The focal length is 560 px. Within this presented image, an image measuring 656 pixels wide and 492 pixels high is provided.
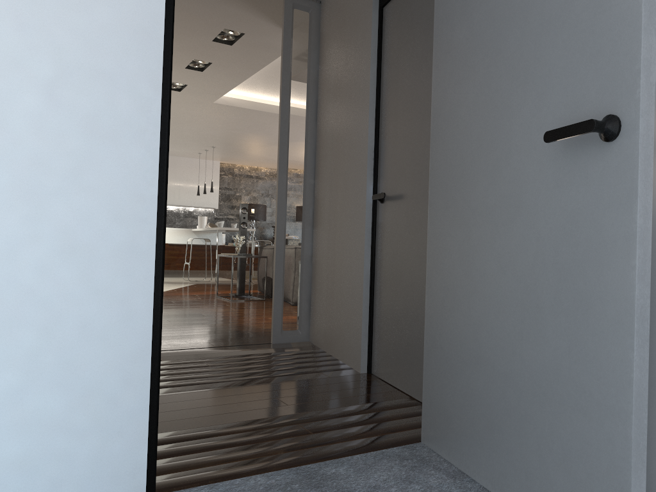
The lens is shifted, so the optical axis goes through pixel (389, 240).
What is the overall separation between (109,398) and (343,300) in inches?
81.3

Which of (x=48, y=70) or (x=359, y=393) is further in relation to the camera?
(x=359, y=393)

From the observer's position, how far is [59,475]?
1.35 metres

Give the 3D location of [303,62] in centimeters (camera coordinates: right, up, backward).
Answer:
(-63, 130, -411)

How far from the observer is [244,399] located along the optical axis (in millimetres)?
2499

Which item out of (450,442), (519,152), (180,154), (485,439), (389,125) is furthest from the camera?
(180,154)

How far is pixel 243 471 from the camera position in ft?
5.59

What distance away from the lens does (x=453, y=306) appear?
1831mm

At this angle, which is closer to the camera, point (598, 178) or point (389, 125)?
point (598, 178)

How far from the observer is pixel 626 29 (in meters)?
1.21

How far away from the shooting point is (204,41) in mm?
5059

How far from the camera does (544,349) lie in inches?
55.7

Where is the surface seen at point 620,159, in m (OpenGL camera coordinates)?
(0.49, 0.17, -1.21)

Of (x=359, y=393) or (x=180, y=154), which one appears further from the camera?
(x=180, y=154)

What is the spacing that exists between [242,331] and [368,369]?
175cm

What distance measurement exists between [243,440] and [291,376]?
101 centimetres

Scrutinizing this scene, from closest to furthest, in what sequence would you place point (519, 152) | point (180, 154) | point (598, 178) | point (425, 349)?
point (598, 178) → point (519, 152) → point (425, 349) → point (180, 154)

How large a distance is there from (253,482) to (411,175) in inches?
61.9

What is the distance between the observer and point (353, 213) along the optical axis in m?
3.30

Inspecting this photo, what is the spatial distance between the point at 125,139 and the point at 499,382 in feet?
3.90

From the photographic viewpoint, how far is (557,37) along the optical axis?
55.6 inches

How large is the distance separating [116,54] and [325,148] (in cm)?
251

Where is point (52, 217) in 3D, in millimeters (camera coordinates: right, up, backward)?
(-802, 54, -1339)
